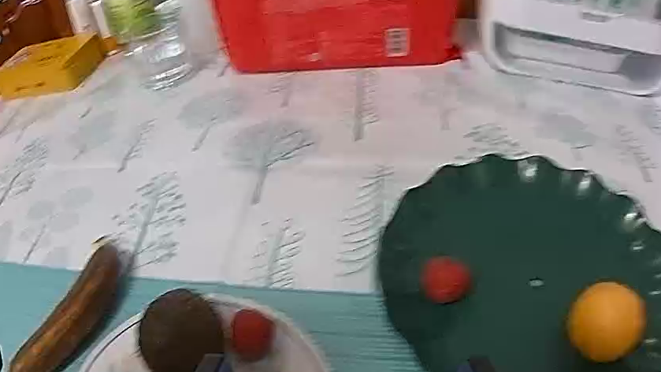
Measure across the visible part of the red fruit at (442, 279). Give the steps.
Real span ≈ 3.4 cm
Opposite edges: (421, 279), (470, 279)
Span in the image = 470 − 421 = 49 px
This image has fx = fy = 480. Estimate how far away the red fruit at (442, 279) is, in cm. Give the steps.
Distance = focal length × real span / span in the image = 480 × 3.4 / 49 = 33.3 cm
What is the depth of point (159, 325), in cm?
27.9
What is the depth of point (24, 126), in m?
0.56
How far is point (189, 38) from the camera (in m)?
0.57
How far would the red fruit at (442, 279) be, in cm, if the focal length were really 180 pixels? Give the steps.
Distance = focal length × real span / span in the image = 180 × 3.4 / 49 = 12.5 cm
